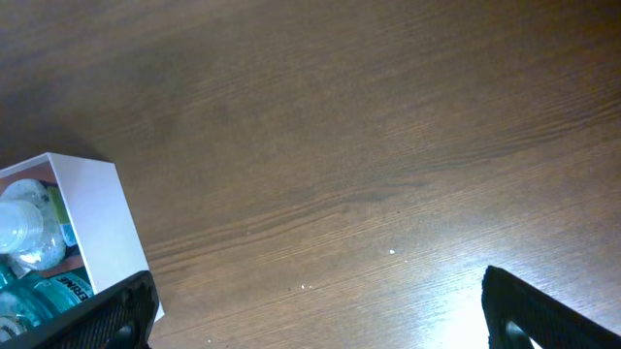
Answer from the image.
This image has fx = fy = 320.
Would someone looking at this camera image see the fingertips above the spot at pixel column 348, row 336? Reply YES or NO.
YES

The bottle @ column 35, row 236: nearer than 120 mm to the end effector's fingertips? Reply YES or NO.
NO

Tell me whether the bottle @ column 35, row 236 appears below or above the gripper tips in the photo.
above

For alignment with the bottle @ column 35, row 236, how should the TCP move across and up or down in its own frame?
left: 226 mm; down: 83 mm

